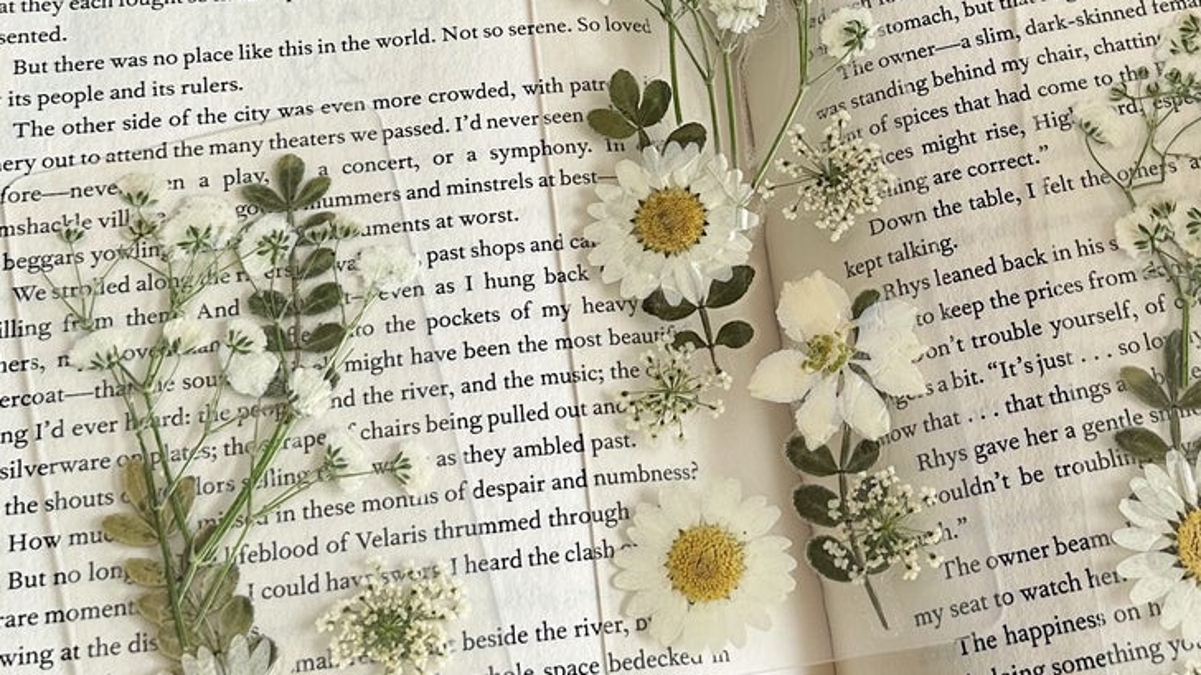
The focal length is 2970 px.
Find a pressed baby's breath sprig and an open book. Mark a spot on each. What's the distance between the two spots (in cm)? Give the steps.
Pressed baby's breath sprig: pixel (220, 373), depth ≈ 42.1 cm
Open book: pixel (1010, 264), depth ≈ 43.1 cm
Offset across the image ≈ 11.4 cm
Depth offset = 43.1 - 42.1 = 1.0 cm
Straight-line distance = √(offset across the image² + depth offset²) = √(11.4² + 1.0²) = 11.4 cm
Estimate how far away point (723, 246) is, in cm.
43.4
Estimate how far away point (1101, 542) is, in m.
0.416
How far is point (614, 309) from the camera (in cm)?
43.1
